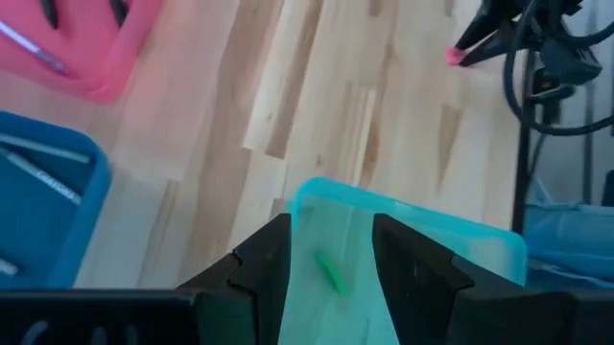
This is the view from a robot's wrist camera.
What depth would a depth sensor at the camera report for the green eraser @ (324,262)?
Approx. 323 mm.
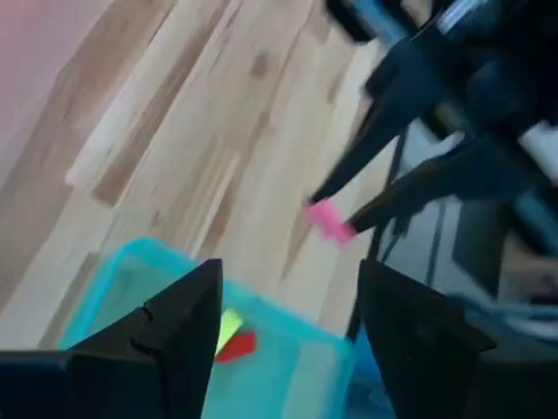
What depth would a depth sensor at the camera report for the yellow eraser @ (230,324)?
Approx. 360 mm.
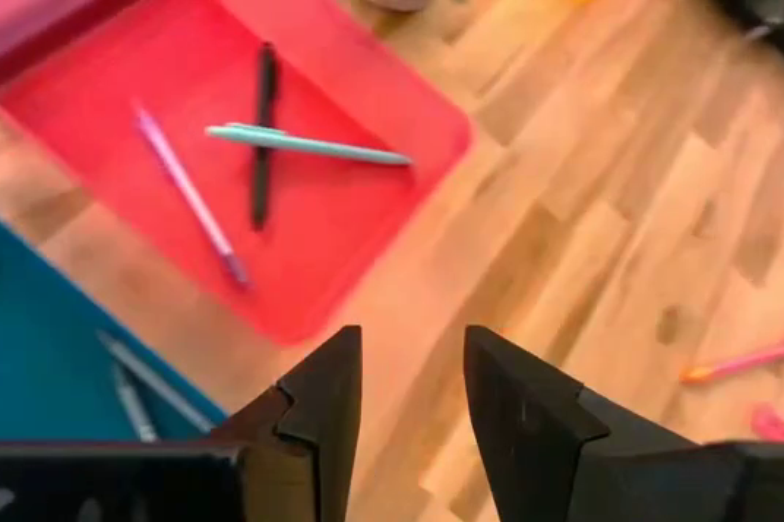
What depth would a depth sensor at the camera report for the black pen @ (268,56)?
Approx. 344 mm.
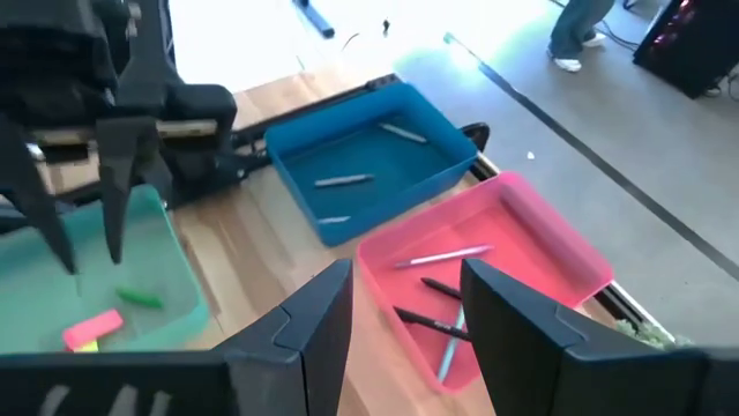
What depth would a depth sensor at the camera report for the pink eraser @ (90,329)?
Approx. 402 mm.
